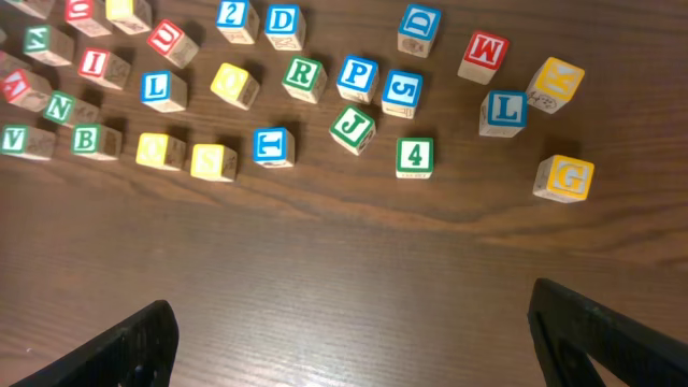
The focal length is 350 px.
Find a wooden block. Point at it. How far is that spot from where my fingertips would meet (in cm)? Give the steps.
Where the fingertips would meet: at (339, 319), depth ≈ 9.5 cm
Wooden block: at (486, 52), depth ≈ 29.5 cm
Ahead = object depth - fingertip depth = 29.5 - 9.5 = 20.0 cm
Right of the fingertips ≈ 12.5 cm
Down from the fingertips ≈ -15.4 cm
Distance = sqrt(ahead^2 + right^2 + down^2) = sqrt(20.0^2 + 12.5^2 + (-15.4)^2) = 28.2 cm
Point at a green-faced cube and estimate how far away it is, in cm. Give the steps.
Position in the image: (304, 80)
Edge pixels: (286, 72), (324, 85)
Size in pixels = sqrt((324 - 286)^2 + (85 - 72)^2) = 40 px
Physical size ≈ 3.7 cm
Depth = focal length * physical size / size in pixels = 350 * 3.7 / 40 = 32.4 cm
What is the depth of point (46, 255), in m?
0.371
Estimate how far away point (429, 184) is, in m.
0.319
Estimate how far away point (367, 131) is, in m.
0.302
